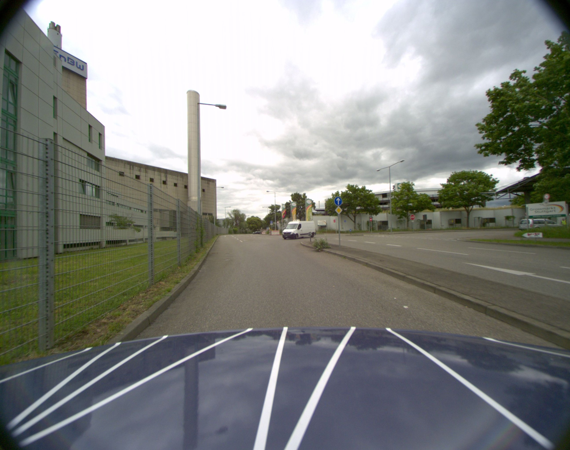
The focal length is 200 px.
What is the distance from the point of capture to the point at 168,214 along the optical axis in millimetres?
6357

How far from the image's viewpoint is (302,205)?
51222mm

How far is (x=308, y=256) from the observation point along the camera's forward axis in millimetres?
11261

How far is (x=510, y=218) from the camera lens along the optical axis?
42.5m

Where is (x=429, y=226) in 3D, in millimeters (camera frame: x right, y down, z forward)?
(33133, -174, 46272)

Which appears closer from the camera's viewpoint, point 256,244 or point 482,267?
point 482,267

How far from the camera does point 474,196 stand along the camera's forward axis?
144 ft

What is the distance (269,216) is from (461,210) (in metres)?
50.2

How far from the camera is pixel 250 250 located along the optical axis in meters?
15.3

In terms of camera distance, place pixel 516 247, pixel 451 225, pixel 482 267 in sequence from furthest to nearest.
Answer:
pixel 451 225, pixel 516 247, pixel 482 267

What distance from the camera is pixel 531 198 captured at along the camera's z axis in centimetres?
4051

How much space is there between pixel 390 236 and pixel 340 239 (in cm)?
912

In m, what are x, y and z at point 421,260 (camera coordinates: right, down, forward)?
(6.18, 1.51, 9.16)

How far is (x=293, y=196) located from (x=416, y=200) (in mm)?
28279

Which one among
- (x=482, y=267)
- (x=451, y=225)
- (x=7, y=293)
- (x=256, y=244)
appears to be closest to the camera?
(x=7, y=293)

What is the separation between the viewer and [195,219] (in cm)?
1175

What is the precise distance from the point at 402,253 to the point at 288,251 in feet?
22.7

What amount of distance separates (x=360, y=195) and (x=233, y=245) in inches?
1216

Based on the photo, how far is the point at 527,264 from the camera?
7.24 meters

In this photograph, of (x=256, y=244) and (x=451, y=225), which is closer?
(x=256, y=244)

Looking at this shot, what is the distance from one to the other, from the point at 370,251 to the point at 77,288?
42.1 ft

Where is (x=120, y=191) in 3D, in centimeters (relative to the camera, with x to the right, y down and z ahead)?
(-312, -67, 378)

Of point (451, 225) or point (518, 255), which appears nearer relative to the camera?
point (518, 255)
